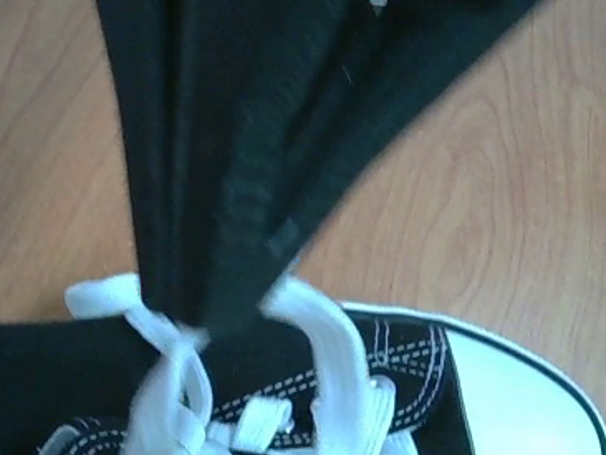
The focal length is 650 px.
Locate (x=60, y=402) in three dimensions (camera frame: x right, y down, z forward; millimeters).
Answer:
(-68, 49, 173)

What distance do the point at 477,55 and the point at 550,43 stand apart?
0.848 feet

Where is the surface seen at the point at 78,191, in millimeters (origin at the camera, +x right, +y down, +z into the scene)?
(-83, -14, 234)

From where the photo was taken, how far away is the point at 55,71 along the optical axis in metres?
0.25

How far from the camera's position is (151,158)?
0.09m

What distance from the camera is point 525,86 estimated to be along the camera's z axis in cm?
31.9

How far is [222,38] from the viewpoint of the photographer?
0.239 ft

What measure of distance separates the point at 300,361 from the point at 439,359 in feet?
0.14

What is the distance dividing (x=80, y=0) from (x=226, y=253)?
0.23 m

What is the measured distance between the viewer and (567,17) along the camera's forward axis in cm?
34.8

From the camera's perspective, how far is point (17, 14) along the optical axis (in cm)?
26.0

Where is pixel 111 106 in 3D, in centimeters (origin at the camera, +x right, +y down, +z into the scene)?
(-7.5, -4.7, 25.4)

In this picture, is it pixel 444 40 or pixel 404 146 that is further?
pixel 404 146

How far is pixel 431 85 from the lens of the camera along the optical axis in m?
0.10

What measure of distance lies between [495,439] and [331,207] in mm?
122

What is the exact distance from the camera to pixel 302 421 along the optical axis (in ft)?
0.59

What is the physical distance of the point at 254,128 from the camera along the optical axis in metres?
0.08

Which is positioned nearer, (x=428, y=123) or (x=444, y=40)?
(x=444, y=40)

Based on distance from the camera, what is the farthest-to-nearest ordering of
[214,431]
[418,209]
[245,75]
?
[418,209] → [214,431] → [245,75]

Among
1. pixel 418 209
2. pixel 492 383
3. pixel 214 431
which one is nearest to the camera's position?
pixel 214 431

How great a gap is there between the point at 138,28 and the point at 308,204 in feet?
0.11

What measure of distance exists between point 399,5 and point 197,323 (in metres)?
0.06

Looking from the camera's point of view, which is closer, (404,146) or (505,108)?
(404,146)
